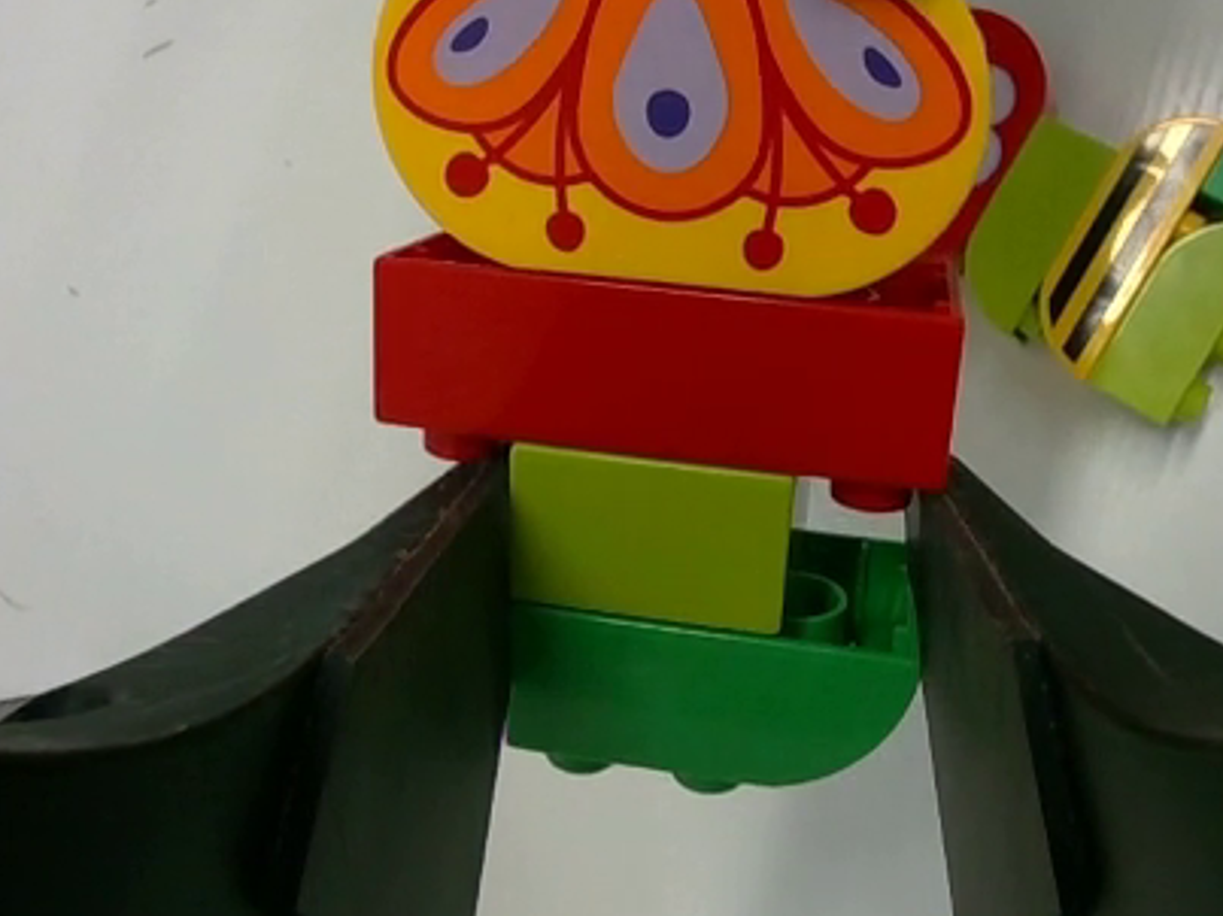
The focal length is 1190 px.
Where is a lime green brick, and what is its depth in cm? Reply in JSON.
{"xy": [614, 535], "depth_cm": 13.3}
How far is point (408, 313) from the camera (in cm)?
13.0
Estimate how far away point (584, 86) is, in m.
0.12
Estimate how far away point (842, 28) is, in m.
0.12
